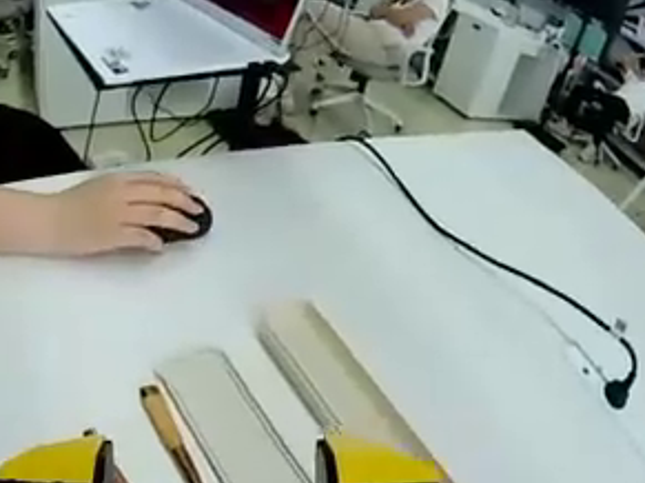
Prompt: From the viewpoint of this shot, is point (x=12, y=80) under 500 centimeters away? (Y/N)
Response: Y

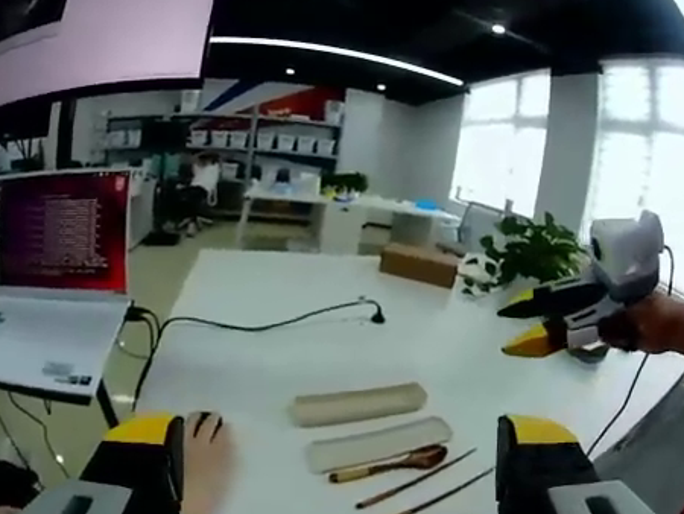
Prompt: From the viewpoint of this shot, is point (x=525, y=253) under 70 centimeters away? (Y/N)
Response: N

